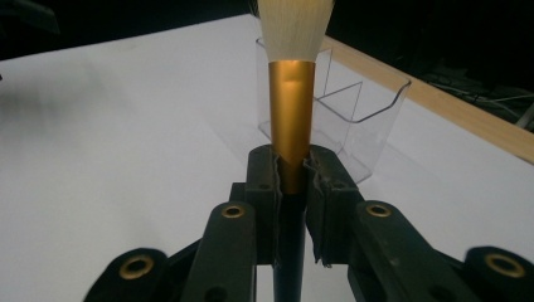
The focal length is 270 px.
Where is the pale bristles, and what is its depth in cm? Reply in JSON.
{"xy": [292, 24], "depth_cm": 7.7}
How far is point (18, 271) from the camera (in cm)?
20.0
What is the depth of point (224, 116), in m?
0.337
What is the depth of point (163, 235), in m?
0.221
